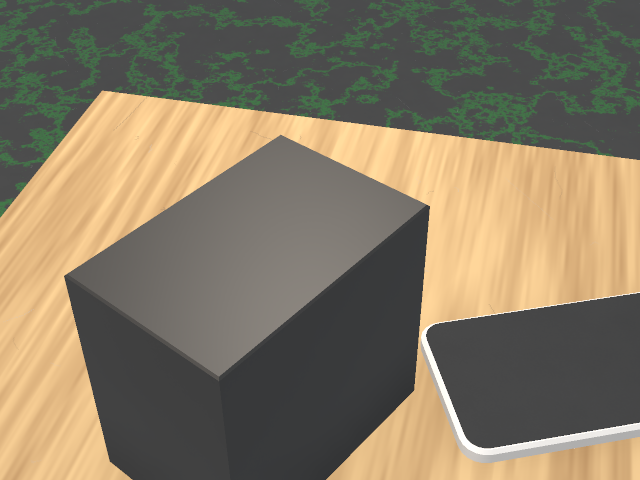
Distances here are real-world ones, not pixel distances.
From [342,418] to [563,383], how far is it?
9.9 centimetres

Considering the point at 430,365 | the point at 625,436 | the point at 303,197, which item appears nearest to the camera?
the point at 303,197

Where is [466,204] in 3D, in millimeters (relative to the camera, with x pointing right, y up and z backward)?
(76, 18, -491)

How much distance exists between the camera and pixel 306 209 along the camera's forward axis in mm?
329

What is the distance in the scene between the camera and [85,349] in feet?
1.067

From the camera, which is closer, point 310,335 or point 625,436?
point 310,335

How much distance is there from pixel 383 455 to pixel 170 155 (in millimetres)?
231

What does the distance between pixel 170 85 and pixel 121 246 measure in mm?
1661

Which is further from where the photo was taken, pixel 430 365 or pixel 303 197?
pixel 430 365

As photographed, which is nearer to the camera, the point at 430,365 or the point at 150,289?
the point at 150,289

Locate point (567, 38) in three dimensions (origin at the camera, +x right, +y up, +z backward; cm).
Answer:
(54.0, 44.0, -206.5)

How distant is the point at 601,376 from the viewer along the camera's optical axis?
1.279 feet

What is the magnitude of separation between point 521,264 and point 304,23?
1750 mm

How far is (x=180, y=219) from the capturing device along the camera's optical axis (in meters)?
0.325

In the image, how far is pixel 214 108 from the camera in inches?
22.18

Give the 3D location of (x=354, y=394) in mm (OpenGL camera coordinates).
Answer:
(13, -57, -348)

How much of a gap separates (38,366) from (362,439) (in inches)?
5.68

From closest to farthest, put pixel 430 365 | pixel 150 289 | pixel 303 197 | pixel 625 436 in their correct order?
pixel 150 289
pixel 303 197
pixel 625 436
pixel 430 365

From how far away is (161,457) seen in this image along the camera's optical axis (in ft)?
1.083

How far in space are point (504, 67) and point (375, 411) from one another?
169.6 centimetres

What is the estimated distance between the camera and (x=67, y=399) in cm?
39.3

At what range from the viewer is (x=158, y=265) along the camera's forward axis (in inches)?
12.10

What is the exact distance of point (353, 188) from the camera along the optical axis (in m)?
0.338
